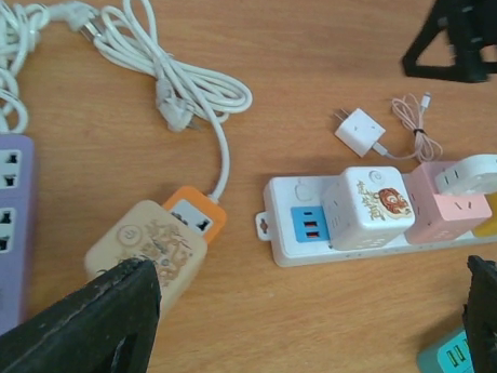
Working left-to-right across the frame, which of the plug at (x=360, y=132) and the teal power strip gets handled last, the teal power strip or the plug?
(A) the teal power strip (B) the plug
A

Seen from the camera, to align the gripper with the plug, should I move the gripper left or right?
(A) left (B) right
B

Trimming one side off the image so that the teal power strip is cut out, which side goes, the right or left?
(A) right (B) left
A

